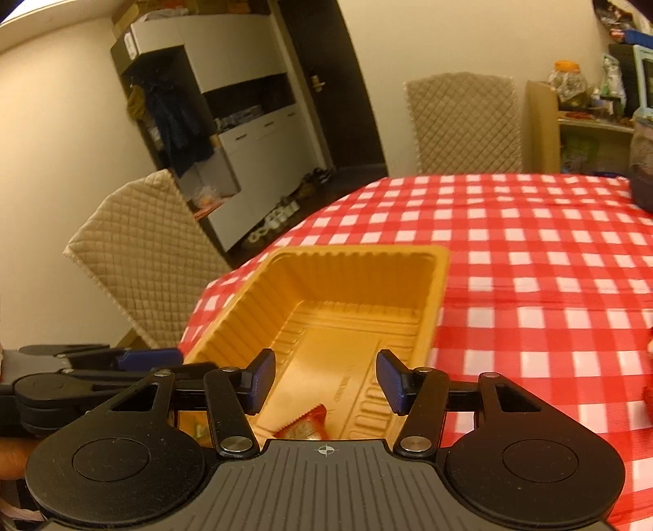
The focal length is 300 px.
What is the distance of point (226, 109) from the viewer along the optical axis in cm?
214.7

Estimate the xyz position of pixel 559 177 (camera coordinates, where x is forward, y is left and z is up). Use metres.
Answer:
(0.462, -0.479, 0.215)

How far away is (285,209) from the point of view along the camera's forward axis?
2.540 m

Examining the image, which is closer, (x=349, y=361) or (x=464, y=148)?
(x=349, y=361)

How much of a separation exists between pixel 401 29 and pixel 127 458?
1.488 meters

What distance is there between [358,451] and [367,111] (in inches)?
125.54

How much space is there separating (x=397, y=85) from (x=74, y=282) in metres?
2.138

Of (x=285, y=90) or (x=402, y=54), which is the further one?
(x=285, y=90)

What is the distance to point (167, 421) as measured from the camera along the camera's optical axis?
6.1 cm

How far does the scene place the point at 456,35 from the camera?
869mm

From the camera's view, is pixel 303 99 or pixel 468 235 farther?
pixel 303 99

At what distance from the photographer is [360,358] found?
0.295 m

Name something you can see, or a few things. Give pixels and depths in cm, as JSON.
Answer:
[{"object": "red snack packet", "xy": [304, 425], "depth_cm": 23.3}, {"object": "tray", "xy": [367, 262], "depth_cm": 32.3}]

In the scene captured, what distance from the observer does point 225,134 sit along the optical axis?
6.683ft

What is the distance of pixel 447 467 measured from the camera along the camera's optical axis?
49 millimetres

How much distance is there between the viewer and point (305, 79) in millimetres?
2696

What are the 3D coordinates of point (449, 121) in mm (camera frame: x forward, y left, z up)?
(961, -461, 600)

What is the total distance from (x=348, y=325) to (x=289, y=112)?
2.935m
